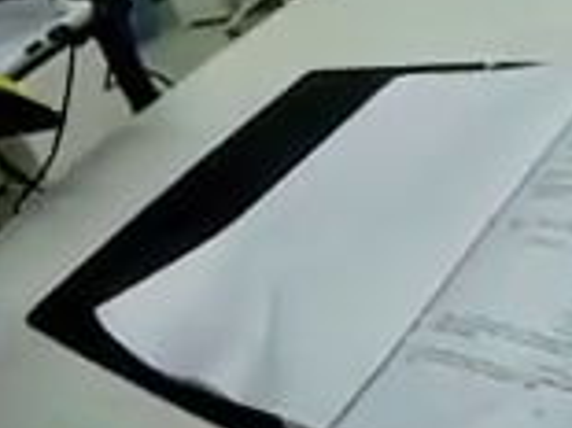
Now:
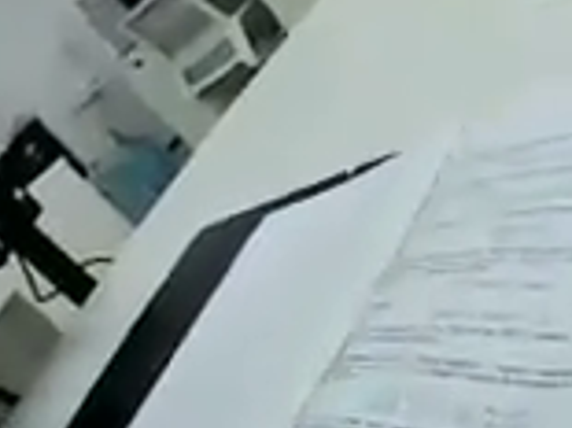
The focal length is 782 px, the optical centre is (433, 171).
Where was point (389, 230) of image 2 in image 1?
[542, 113]
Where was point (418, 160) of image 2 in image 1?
[568, 76]
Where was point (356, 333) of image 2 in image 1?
[524, 171]
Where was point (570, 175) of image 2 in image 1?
out of view
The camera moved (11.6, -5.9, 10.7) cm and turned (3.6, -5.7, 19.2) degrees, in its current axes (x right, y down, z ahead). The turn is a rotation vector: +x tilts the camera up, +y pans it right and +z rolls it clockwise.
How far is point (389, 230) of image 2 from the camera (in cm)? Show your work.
Match in image 1: (542, 113)
Lens distortion: small
With the camera's turn undone = (542, 113) rotated by (-3.6, 5.7, -19.2) degrees = (603, 115)
Parallax in x = 603 − 389 = 214 px
Pixels from centre = 603 − 433 = 170 px
Depth = (focal length × move right − pixels from centre × move ahead) / parallax = (782 × 11.6 − 170 × 10.7) / 214 = (9071.2 − 1819) / 214 = 7252.2 / 214 = 33.9 cm
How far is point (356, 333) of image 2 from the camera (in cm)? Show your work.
Match in image 1: (524, 171)
Lens distortion: small
With the camera's turn undone = (524, 171) rotated by (-3.6, 5.7, -19.2) degrees = (606, 176)
Parallax in x = 606 − 356 = 250 px
Pixels from centre = 606 − 433 = 173 px
Depth = (focal length × move right − pixels from centre × move ahead) / parallax = (782 × 11.6 − 173 × 10.7) / 250 = (9071.2 − 1851.1) / 250 = 7220.1 / 250 = 28.9 cm
